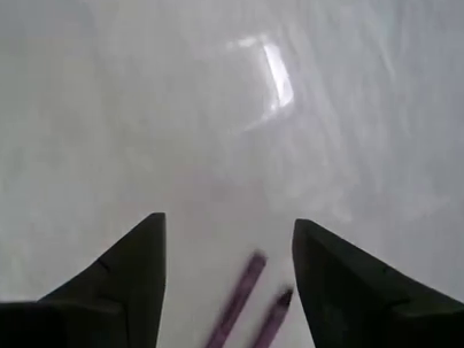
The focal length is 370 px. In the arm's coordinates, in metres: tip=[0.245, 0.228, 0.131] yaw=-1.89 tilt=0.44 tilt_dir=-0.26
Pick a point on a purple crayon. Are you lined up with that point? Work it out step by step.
Purple crayon: pixel (257, 261)
Going straight down, the gripper lands at: (221, 219)
Offset right in the picture ≈ 0.020 m
Offset up in the picture ≈ -0.024 m
Picture right, in the arm's axes = (cos(yaw), sin(yaw)) = (cos(-1.89), sin(-1.89)) = (-0.314, -0.949)
Picture up, in the arm's axes = (-sin(yaw), cos(yaw)) = (0.949, -0.314)
Move = offset right × picture right + offset up × picture up = 0.020 × (-0.314, -0.949) + (-0.024) × (0.949, -0.314) = (-0.029, -0.011) m
Target = tip + move = (0.245, 0.228) + (-0.029, -0.011) = (0.216, 0.217) m
Distance to move = √((-0.029)² + (-0.011)²) = 0.031 m
Lined up (within 0.02 m)? 0.031 ≥ 0.02, so no
